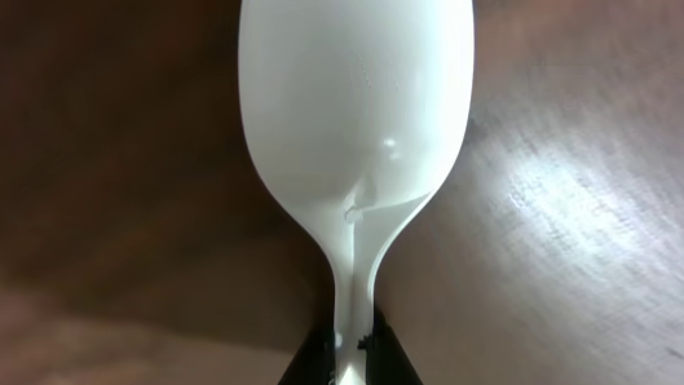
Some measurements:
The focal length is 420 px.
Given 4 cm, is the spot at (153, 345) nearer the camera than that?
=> no
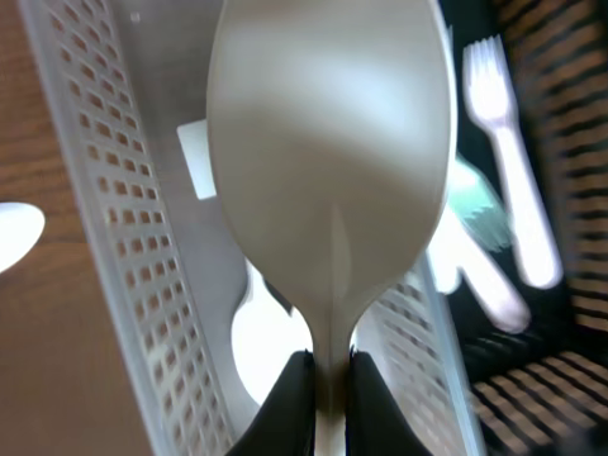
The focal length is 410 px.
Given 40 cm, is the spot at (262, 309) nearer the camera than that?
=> yes
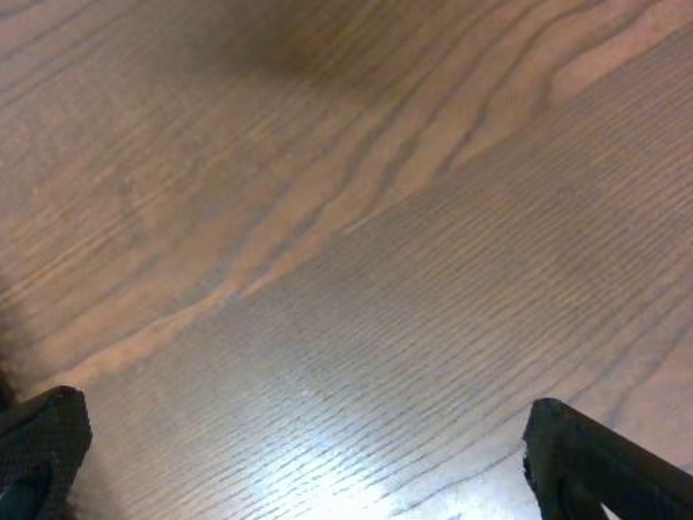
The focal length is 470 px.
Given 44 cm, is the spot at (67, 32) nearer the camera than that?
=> yes
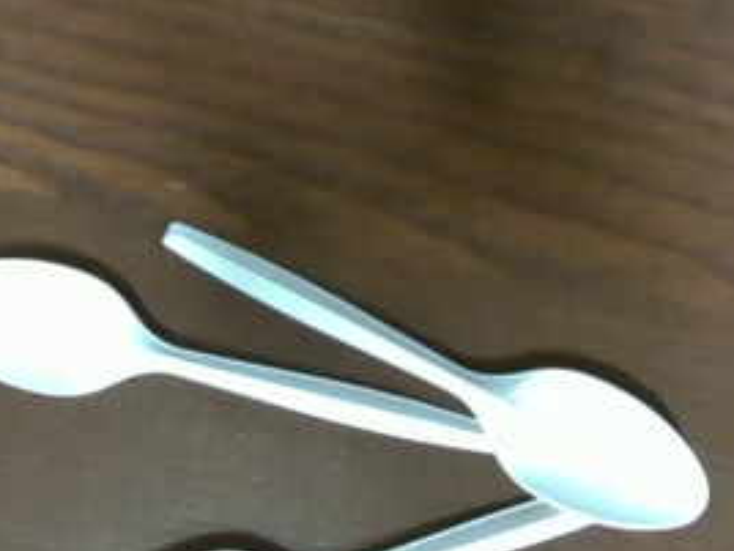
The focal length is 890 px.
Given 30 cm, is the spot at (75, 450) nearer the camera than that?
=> yes
